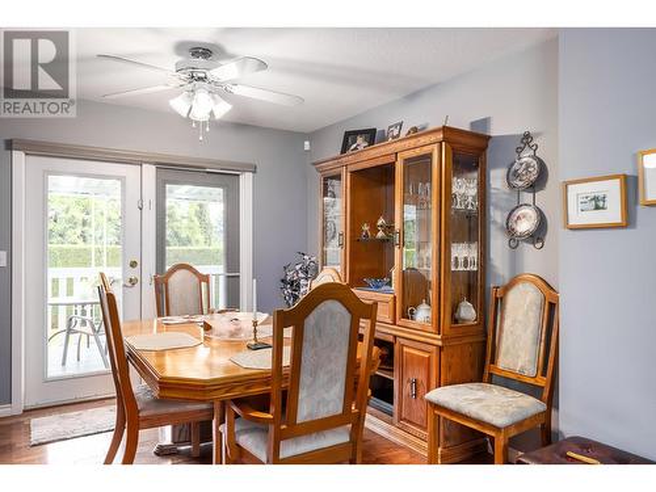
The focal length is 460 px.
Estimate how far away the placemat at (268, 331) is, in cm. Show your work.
Edge pixels: (257, 331), (291, 331)
Actual size ~ 19.7 cm
Size in the image = 291 - 257 = 34 px
Distance from the camera = focal length * actual size / size in the image = 460 * 19.7 / 34 = 266.5 cm
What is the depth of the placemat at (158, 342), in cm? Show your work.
Edge pixels: (126, 344), (196, 338)
Actual size ~ 36.5 cm
Size in the image = sqrt((196 - 126)**2 + (344 - 338)**2) = 70 px
Distance from the camera = focal length * actual size / size in the image = 460 * 36.5 / 70 = 239.9 cm
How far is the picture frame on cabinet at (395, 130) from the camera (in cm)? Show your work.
Edge pixels: (402, 121), (387, 140)
Actual size ~ 18.4 cm
Size in the image = sqrt((402 - 387)**2 + (140 - 121)**2) = 24 px
Distance from the camera = focal length * actual size / size in the image = 460 * 18.4 / 24 = 352.7 cm
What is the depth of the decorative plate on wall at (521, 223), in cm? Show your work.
Edge pixels: (516, 205), (516, 247)
Actual size ~ 24.0 cm
Size in the image = 247 - 205 = 42 px
Distance from the camera = focal length * actual size / size in the image = 460 * 24.0 / 42 = 262.9 cm
